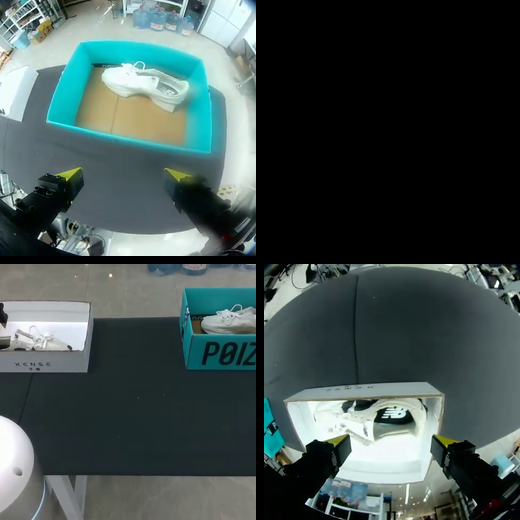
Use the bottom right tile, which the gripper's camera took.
(1) camera to the white shoebox @ (x=365, y=387) distance pls
Report lengths in centimetres. Return JSON.
Solution: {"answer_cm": 24.4}
(2) Length of the straight line joining pixel (x=393, y=333) and the white shoebox @ (x=365, y=387)? Report lengths in centimetres. Return JSON.
Solution: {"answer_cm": 14.6}
(3) What is the direct line distance between pixel (x=434, y=331) and pixel (x=331, y=388)? Report lengths in centimetres. Return JSON.
Solution: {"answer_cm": 29.9}
